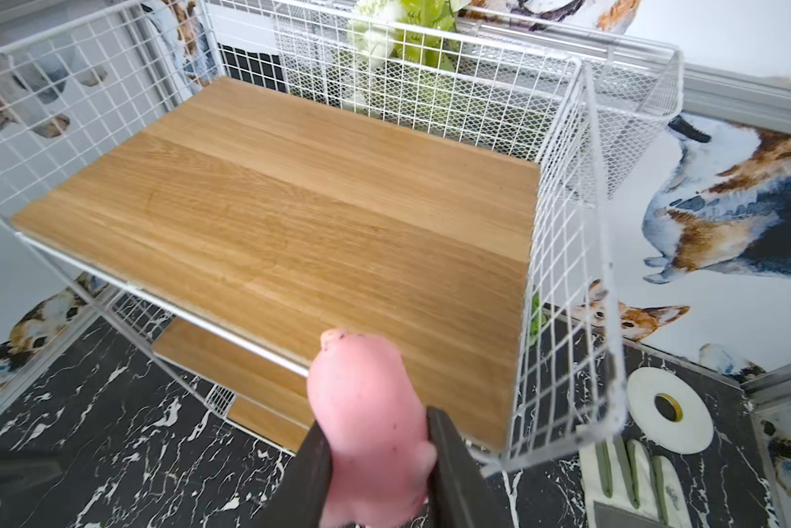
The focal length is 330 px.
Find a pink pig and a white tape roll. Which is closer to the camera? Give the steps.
Pink pig: pixel (366, 407), depth ≈ 7.5 cm
White tape roll: pixel (684, 435), depth ≈ 50.9 cm
Comparison: 7.5 < 50.9
Closer to the camera: pink pig
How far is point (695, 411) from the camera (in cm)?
53.0
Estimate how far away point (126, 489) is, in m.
0.452
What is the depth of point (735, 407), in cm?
54.7
